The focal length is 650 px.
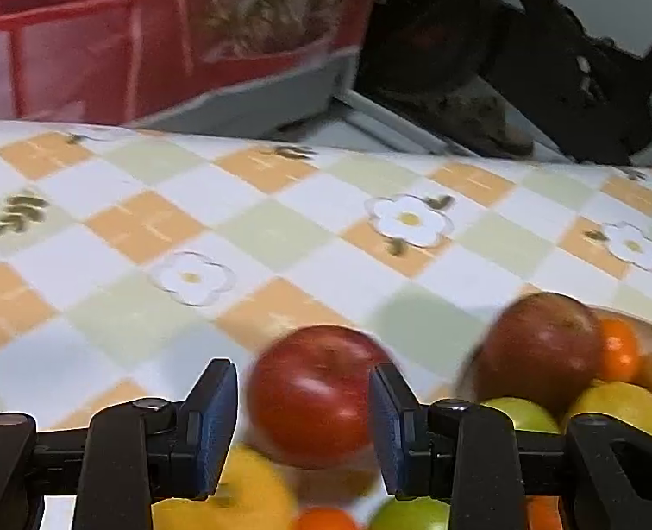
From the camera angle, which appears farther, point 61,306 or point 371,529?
point 61,306

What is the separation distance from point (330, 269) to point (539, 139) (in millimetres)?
1206

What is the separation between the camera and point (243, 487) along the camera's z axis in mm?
200

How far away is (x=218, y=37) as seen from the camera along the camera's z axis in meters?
1.011

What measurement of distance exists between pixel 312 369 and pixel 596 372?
0.135 metres

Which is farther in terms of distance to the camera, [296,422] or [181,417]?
[296,422]

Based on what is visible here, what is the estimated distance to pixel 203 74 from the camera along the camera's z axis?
1034mm

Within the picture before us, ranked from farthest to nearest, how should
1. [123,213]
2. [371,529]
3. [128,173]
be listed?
1. [128,173]
2. [123,213]
3. [371,529]

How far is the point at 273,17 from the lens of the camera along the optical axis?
108.5 centimetres

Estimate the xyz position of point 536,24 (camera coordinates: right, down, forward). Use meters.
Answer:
(0.430, -0.478, 1.190)

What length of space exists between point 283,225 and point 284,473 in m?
0.173

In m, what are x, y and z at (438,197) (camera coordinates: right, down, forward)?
(0.081, -0.048, 0.457)

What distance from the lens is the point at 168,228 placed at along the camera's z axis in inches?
14.92

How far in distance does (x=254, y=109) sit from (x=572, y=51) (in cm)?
59.3

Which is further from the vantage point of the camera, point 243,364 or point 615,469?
point 243,364

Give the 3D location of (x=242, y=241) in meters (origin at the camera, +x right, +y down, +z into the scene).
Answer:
(-0.050, -0.014, 0.384)

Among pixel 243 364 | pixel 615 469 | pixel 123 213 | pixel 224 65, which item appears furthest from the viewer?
pixel 224 65

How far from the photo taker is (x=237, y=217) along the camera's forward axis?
39.8 centimetres

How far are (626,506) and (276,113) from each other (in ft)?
4.077

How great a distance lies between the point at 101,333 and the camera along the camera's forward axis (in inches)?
12.19

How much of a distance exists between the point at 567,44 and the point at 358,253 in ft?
2.616

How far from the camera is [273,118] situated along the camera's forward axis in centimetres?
125.7

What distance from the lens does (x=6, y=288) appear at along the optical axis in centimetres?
31.8
